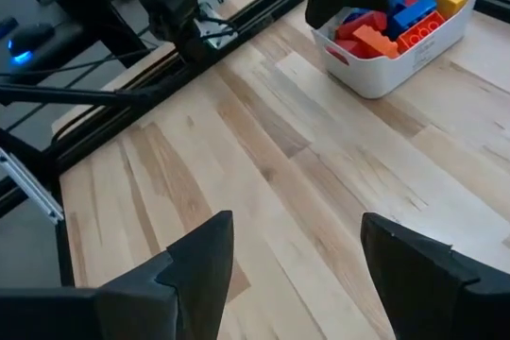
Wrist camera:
- Ignoring left-right and up-down, how far ahead of the fingers along the tool axis is the blue block at pixel (409, 17) (mm)?
- 361 mm ahead.
- Which direction, left or right, aligns the end effector with the blue block at pixel (409, 17)?
- The answer is right.
- Operator here: in the gripper camera, should I jog up or down to aim at the blue block at pixel (409, 17)?
- Shift up, then it points at the blue block at pixel (409, 17).
